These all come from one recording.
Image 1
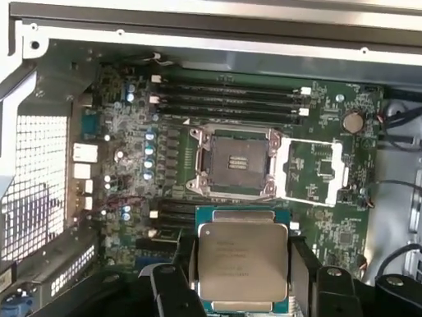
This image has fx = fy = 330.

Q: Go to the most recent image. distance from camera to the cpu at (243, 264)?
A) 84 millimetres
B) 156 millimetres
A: B
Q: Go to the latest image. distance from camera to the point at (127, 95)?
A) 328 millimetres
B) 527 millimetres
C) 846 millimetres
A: A
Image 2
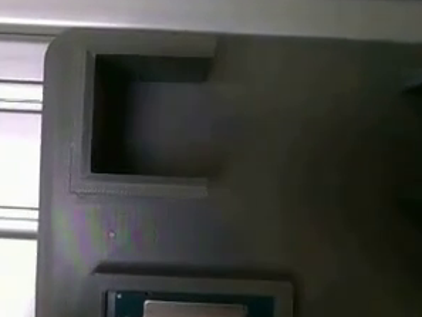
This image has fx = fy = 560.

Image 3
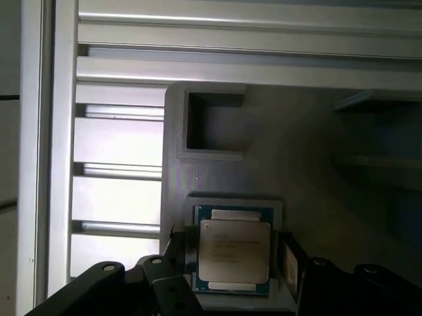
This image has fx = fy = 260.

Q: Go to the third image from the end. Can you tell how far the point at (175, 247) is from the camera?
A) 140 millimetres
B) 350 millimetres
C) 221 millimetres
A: B
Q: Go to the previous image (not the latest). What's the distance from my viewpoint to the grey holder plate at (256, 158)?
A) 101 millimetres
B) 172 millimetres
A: B
